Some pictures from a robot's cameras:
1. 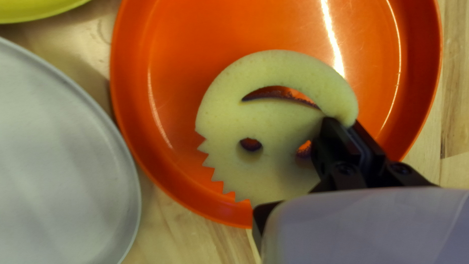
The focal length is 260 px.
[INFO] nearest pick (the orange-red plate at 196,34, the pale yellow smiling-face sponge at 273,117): the pale yellow smiling-face sponge
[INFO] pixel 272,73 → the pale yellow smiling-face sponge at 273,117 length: 0.025 m
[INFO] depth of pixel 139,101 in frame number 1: 0.200 m
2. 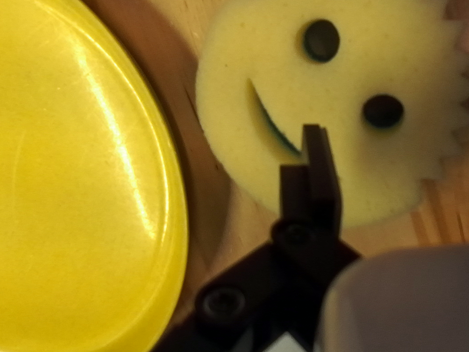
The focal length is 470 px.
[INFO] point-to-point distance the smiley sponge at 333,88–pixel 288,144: 0.029 m
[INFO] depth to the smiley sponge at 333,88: 0.169 m
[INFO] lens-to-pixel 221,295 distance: 0.095 m
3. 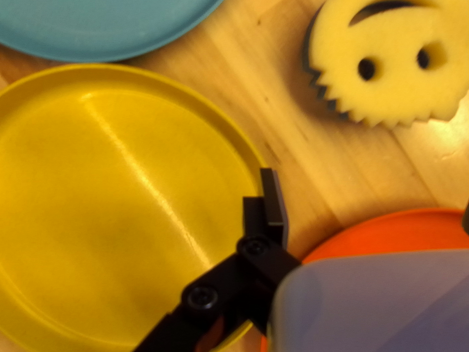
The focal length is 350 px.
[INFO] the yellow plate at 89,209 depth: 0.269 m
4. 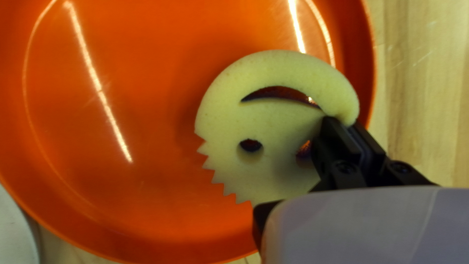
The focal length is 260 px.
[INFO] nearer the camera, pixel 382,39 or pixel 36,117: pixel 36,117
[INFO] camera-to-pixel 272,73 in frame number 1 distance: 0.136 m
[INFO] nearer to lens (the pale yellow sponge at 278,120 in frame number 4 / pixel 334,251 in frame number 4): pixel 334,251 in frame number 4
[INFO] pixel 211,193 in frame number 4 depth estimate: 0.215 m
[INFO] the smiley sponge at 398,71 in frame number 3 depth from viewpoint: 0.210 m
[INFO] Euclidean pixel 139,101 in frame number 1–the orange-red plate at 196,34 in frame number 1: 0.067 m
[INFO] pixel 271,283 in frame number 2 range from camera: 0.099 m
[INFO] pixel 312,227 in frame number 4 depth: 0.068 m
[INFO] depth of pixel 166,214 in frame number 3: 0.269 m
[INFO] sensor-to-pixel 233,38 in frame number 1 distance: 0.197 m
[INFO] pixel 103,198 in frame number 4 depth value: 0.198 m
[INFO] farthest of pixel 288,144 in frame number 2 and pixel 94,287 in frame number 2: pixel 94,287 in frame number 2
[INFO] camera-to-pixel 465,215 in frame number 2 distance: 0.200 m
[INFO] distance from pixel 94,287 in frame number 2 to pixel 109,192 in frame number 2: 0.059 m
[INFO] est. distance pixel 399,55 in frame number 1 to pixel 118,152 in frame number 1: 0.248 m
